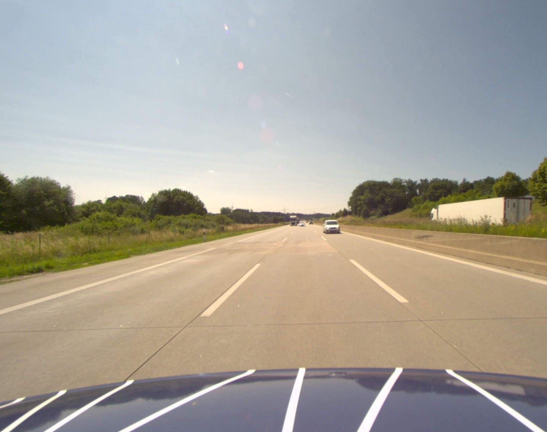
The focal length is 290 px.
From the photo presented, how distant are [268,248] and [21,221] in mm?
73554

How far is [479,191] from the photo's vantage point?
54.8 metres

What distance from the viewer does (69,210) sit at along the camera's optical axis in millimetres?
74822

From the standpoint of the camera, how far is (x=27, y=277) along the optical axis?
11406mm

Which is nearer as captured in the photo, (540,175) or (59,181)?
(540,175)

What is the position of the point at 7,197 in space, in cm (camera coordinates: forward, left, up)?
(6849, 5681, 391)

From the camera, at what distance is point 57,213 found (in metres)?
72.3

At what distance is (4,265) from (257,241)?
15659 millimetres

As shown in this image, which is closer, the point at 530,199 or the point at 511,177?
the point at 530,199

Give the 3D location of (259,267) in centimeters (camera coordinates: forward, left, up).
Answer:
(1064, 47, -193)

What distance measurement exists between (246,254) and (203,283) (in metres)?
7.13

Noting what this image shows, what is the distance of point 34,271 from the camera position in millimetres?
11800

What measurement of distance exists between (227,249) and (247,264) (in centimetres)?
731

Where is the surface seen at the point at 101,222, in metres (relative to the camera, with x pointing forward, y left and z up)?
(35.46, 19.62, -0.79)

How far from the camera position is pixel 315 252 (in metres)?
14.6

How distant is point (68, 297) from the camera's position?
774 cm

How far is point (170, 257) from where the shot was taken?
1522cm

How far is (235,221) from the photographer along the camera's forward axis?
74.5 metres

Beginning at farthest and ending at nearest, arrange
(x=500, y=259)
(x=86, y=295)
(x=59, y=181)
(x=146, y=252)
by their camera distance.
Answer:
1. (x=59, y=181)
2. (x=146, y=252)
3. (x=500, y=259)
4. (x=86, y=295)

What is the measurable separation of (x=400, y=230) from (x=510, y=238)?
9.47 metres

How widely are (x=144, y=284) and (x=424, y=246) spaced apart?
12.2m

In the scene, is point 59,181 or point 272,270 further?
point 59,181

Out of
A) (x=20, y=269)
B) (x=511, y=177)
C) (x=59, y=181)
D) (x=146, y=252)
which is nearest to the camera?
(x=20, y=269)
